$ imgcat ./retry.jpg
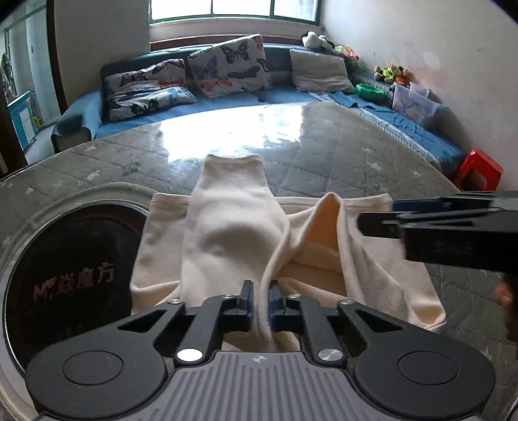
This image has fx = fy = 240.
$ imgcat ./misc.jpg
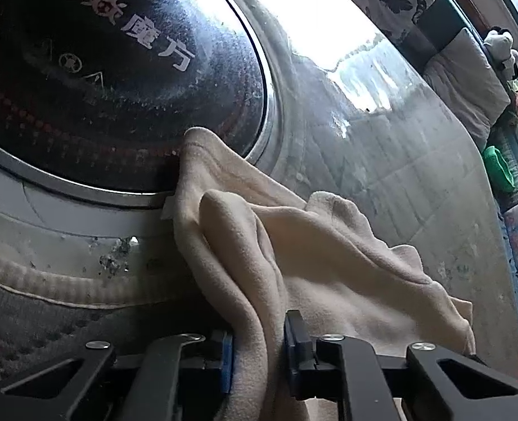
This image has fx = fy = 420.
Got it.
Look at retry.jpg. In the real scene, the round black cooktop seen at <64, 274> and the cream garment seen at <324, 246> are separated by 26.6 cm, point to point.
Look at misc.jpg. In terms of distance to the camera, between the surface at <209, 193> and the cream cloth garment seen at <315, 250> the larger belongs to the cream cloth garment seen at <315, 250>.
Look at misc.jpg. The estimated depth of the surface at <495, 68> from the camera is 208.8 cm.
